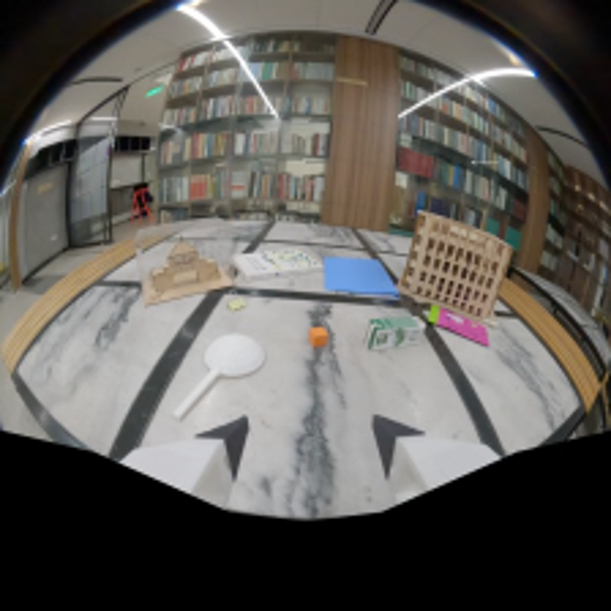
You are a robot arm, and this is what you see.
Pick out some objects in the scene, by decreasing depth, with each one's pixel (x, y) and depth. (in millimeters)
red chair: [140, 203]; 3815 mm
white book: [238, 178]; 2099 mm
blue folder: [342, 274]; 804 mm
white book: [255, 265]; 776 mm
wooden lattice basket: [454, 265]; 624 mm
wooden building model: [184, 271]; 621 mm
pink card: [454, 323]; 576 mm
orange cube: [317, 336]; 458 mm
green white box: [399, 331]; 457 mm
white paddle: [227, 355]; 403 mm

